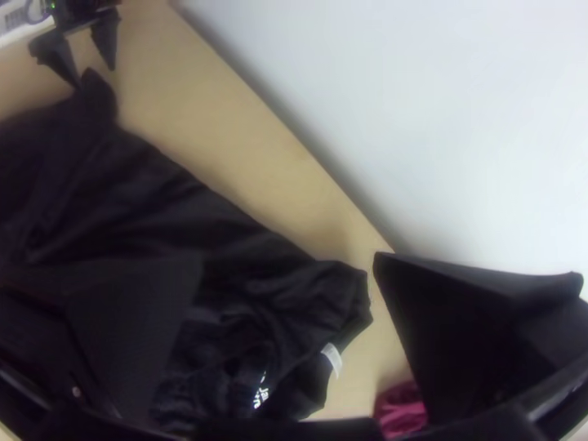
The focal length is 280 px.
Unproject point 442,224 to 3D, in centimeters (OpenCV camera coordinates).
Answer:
(27.7, 1.5, 47.5)

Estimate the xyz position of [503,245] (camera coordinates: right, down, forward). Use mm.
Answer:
(368, 56, 395)

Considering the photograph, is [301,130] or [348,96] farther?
[301,130]

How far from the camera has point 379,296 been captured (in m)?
0.387

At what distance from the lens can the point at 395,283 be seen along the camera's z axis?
0.090 meters

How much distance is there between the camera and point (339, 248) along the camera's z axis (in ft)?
1.294

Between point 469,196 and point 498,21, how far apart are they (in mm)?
283

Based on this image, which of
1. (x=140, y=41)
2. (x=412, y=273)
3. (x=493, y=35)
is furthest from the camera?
(x=140, y=41)

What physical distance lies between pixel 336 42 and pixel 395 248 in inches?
17.32

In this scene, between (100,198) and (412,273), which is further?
(100,198)

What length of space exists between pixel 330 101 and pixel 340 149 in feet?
0.334

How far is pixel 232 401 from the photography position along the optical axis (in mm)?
254

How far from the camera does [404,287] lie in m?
0.084

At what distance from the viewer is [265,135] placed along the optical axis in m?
0.428

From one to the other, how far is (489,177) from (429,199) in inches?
5.01

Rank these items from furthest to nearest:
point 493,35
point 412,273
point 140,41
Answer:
point 140,41 > point 493,35 > point 412,273

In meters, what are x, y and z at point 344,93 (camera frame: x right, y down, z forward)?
(0.092, -0.229, 0.467)

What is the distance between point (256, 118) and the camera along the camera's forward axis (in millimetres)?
435

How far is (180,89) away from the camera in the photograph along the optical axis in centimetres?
40.1

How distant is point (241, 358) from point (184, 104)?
1.217ft

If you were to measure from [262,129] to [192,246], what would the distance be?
0.229 meters

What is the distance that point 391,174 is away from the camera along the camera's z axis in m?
0.497

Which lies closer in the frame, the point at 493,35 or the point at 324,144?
the point at 493,35
